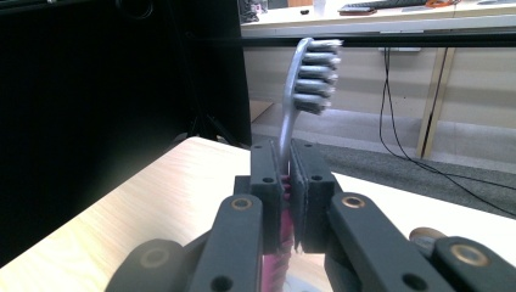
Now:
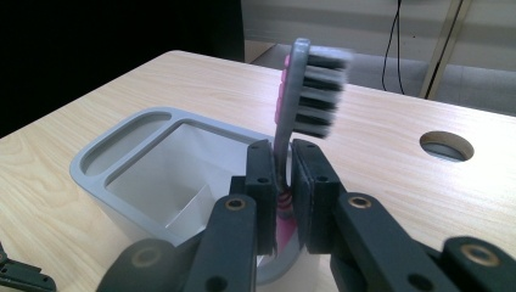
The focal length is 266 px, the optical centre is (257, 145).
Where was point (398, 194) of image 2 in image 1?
out of view
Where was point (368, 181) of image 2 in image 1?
hidden
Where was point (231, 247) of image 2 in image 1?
on the gripper
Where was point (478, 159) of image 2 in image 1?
hidden
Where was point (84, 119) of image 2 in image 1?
[121, 212]
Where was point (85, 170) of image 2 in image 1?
out of view
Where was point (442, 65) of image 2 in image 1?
[434, 121]
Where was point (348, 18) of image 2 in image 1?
[343, 82]
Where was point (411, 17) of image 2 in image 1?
[400, 81]
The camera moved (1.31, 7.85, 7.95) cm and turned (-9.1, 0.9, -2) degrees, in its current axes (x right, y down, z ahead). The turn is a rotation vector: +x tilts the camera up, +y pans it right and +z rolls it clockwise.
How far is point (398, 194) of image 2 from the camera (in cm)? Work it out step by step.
Match in image 1: out of view, so can't triangulate
Estimated depth ≈ 24.9 cm
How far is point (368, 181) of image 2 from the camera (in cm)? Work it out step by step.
Match in image 1: hidden, so can't triangulate
Estimated depth ≈ 26.3 cm
